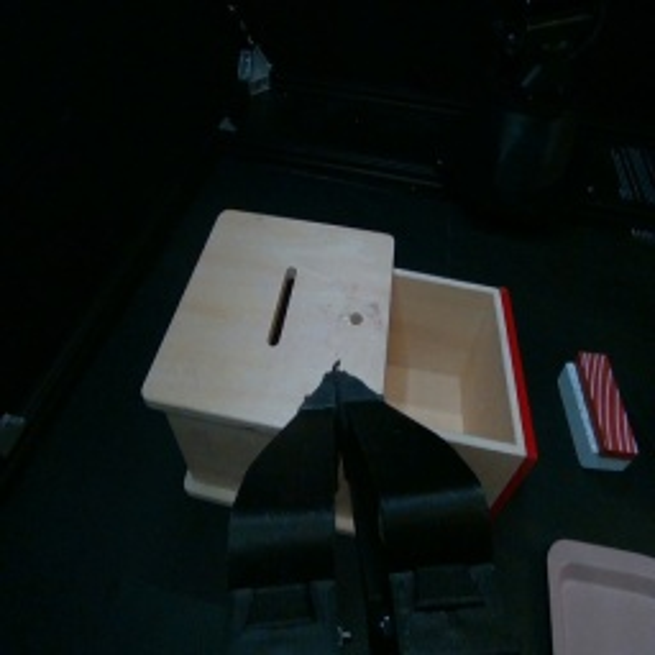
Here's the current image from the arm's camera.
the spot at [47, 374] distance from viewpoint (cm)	37.4
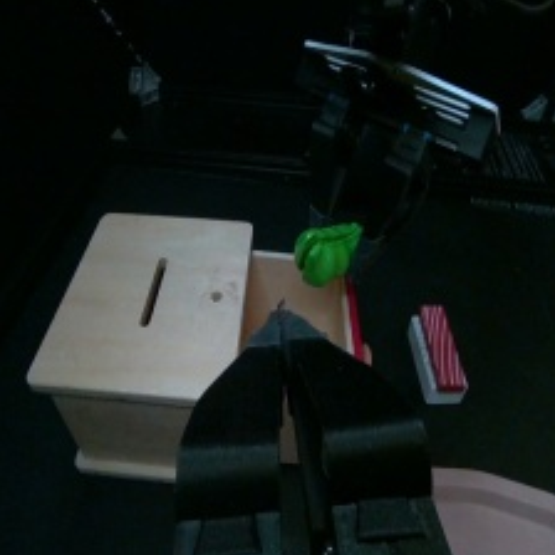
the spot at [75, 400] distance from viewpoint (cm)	29.2
